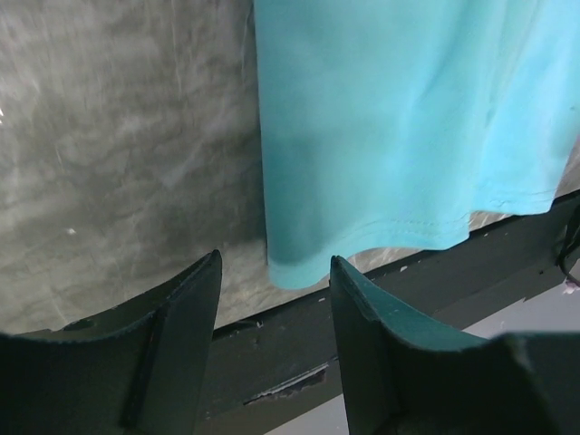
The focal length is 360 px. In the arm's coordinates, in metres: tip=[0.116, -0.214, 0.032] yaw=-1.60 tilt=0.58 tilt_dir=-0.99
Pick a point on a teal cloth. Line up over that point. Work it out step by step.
Teal cloth: at (413, 115)
Spot straight below the gripper: (252, 232)
Gap right in the picture: about 0.079 m
Gap up in the picture: about 0.048 m
Picture right, in the arm's axes = (cos(yaw), sin(yaw)) = (cos(-1.60), sin(-1.60)) = (-0.029, -1.000)
Picture up, in the arm's axes = (-sin(yaw), cos(yaw)) = (1.000, -0.029)
Move = gap right * picture right + gap up * picture up = 0.079 * (-0.029, -1.000) + 0.048 * (1.000, -0.029) = (0.046, -0.080) m
Target = tip + move = (0.116, -0.214) + (0.046, -0.080) = (0.162, -0.294) m
Length of the move = sqrt(0.046^2 + (-0.080)^2) = 0.092 m
Lined up to begin with (within 0.02 m)? 0.092 >= 0.02, so no
